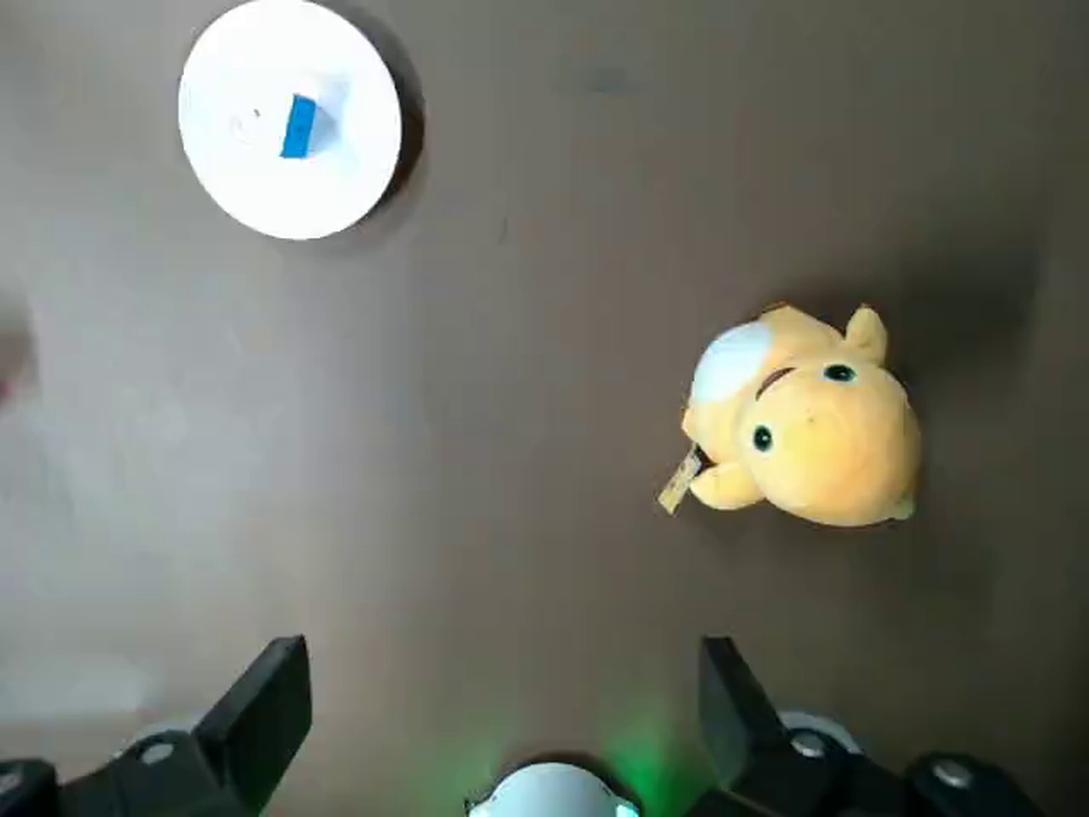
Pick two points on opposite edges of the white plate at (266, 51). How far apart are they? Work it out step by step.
True size ≈ 18.5 cm
Opposite edges: (179, 119), (400, 119)
Apparent size = 400 - 179 = 221 px
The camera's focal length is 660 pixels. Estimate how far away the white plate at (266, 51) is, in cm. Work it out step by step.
Distance from the camera = focal length · true size / apparent size = 660 · 18.5 / 221 = 55.2 cm
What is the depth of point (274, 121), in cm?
51.0
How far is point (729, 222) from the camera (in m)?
0.567
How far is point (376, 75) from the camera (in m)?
0.530
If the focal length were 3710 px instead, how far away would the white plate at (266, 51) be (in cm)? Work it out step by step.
Distance from the camera = focal length · true size / apparent size = 3710 · 18.5 / 221 = 310.6 cm
